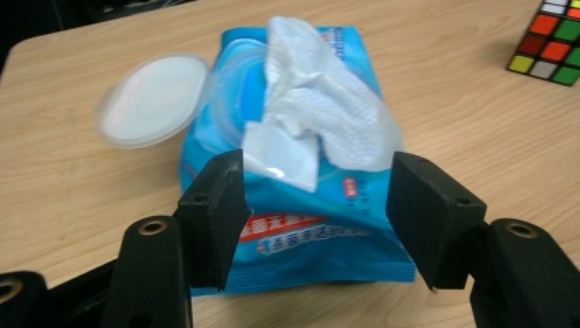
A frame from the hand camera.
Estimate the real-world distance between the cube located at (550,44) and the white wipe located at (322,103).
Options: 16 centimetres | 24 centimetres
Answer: 24 centimetres
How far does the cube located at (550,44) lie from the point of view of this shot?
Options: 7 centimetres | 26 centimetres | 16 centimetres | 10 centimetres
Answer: 26 centimetres
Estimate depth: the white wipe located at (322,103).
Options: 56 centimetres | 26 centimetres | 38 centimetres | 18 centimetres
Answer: 18 centimetres
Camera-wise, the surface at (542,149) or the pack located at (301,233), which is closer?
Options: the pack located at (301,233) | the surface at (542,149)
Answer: the pack located at (301,233)
